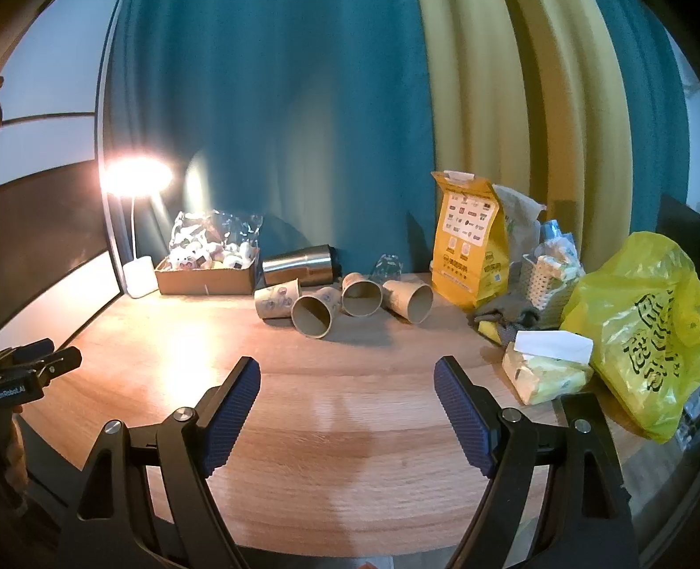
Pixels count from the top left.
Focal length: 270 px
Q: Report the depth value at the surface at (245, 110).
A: 494 millimetres
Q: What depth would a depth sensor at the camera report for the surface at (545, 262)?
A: 370 millimetres
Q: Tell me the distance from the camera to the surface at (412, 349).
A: 415 millimetres
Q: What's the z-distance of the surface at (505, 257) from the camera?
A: 451 millimetres
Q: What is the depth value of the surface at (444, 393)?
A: 102 millimetres
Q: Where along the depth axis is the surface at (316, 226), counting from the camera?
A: 646 millimetres
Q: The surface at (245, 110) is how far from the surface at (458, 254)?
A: 555 millimetres
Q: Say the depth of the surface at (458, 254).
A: 490 millimetres
